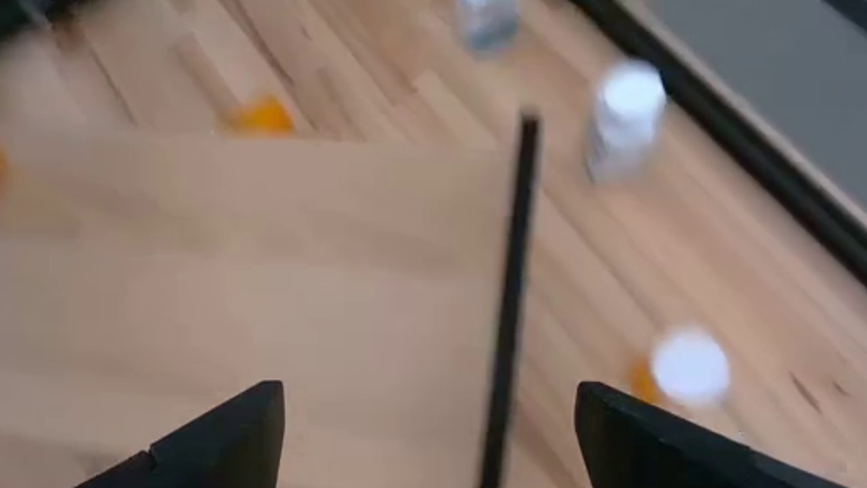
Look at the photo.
Input: What up/down adjustment of the end effector, in its own frame, centers it on the white bottle at 630,103? Answer in m. A rough figure will do. Tell me briefly.
Output: Looks like 0.05 meters up.
Input: State whether the white bottle at 630,103 appears left or right of the gripper. Tell me briefly.
Output: Right, as far as I can tell.
Input: how far sideways is the white cap at 689,362 from the tool tip
Answer in m. A rough figure will do. Tell me briefly.
Output: Close to 0.18 meters right.
Input: How far into the scene is the white bottle at 630,103, counting from the camera? Answer in m. A rough figure will do. Tell me briefly.
Output: Roughly 0.37 meters from the viewpoint.
Input: Report the distance the white cap at 689,362 lies ahead of the fingertips along the gripper's heading. Answer in m. A rough figure will do. Tell me briefly.
Output: 0.21 meters.
